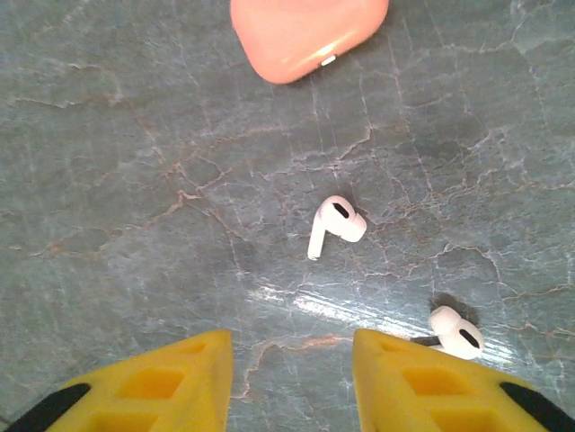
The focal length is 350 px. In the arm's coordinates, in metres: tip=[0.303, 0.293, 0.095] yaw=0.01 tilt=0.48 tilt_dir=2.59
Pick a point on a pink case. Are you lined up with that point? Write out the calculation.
Pink case: at (305, 32)
Spot straight below the gripper: (359, 258)
Gap right in the image ≈ -0.019 m
Gap up in the image ≈ 0.093 m
Image right, in the arm's axes = (cos(yaw), sin(yaw)) = (cos(0.01), sin(0.01)) = (1.000, 0.010)
Image up, in the arm's axes = (-sin(yaw), cos(yaw)) = (-0.010, 1.000)
Move = gap right · image right + gap up · image up = -0.019 · (1.000, 0.010) + 0.093 · (-0.010, 1.000) = (-0.020, 0.093) m
Goal = tip + move = (0.303, 0.293) + (-0.020, 0.093) = (0.283, 0.386) m
Length of the move = √((-0.020)² + 0.093²) = 0.095 m
Lined up (within 0.02 m)? 0.095 ≥ 0.02, so no
